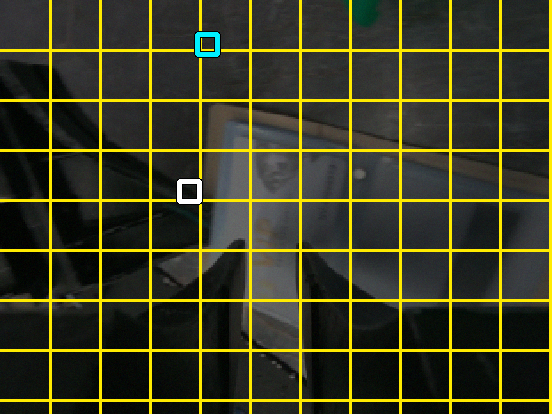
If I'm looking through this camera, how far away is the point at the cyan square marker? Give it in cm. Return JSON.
{"answer_cm": 17.9}
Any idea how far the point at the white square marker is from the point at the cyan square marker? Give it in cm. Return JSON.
{"answer_cm": 7.9}
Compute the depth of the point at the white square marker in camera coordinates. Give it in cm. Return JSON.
{"answer_cm": 18.2}
